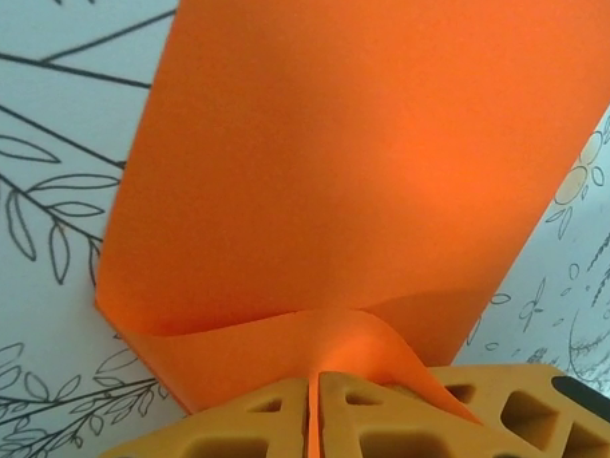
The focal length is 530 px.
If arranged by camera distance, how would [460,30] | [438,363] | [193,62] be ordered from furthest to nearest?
1. [438,363]
2. [460,30]
3. [193,62]

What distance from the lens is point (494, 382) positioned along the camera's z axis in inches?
4.53

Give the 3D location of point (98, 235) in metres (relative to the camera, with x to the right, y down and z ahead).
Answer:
(-0.025, 0.001, 0.064)

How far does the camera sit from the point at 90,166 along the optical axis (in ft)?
0.193

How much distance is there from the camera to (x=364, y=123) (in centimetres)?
8.0

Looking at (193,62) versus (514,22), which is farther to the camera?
(514,22)

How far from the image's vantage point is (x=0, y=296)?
6.1 centimetres

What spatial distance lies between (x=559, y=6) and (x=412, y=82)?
0.118ft

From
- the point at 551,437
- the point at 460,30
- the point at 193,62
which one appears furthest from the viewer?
the point at 551,437

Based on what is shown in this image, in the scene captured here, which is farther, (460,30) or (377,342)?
(377,342)

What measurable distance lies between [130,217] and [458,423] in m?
0.051

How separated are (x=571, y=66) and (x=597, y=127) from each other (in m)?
0.026

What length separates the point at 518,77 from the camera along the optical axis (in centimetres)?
9.6

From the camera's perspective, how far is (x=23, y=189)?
5.6cm

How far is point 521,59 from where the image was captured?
0.094 metres

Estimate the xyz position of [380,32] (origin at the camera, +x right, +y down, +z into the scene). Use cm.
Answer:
(1.1, -2.7, 7.2)

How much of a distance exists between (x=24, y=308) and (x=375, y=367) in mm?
72

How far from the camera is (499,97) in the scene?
9.5cm

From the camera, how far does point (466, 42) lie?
0.083 m

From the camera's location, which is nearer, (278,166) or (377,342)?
(278,166)

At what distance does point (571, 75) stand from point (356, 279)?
0.061 metres

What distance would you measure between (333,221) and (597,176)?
0.289 ft

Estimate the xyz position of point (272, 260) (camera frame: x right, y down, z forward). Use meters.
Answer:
(-0.005, 0.005, 0.083)
